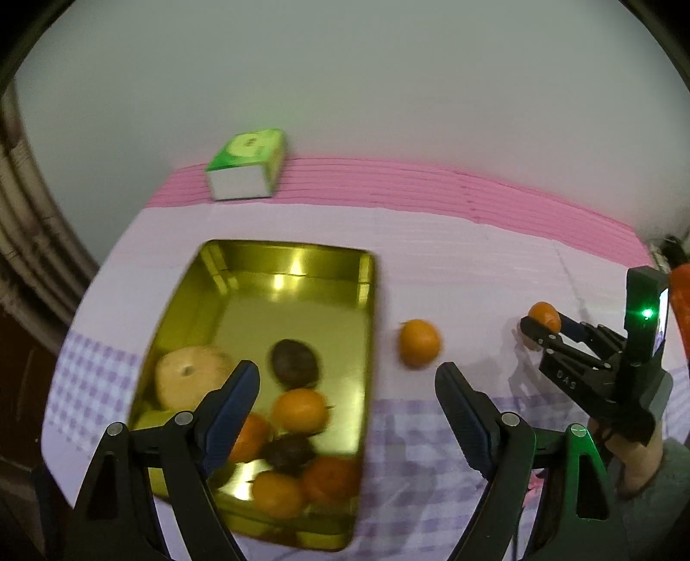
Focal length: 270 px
Depth reading at the spot at pixel (338, 297)?
25.9 cm
I'd like to know the distance between the spot at pixel (509, 235) and the spot at pixel (390, 103).
27.4 cm
Can you tell if the spot at pixel (239, 327) is more than 20 cm away from the camera?
Yep
What is the depth value of the spot at pixel (188, 316)?
22.0 cm
Depth to the spot at pixel (327, 184), please.
37.5 cm
Can you estimate how far the spot at pixel (338, 297) is from the spot at pixel (188, 316)?
14.9 cm
the depth at the spot at pixel (509, 235)?
32.9 cm
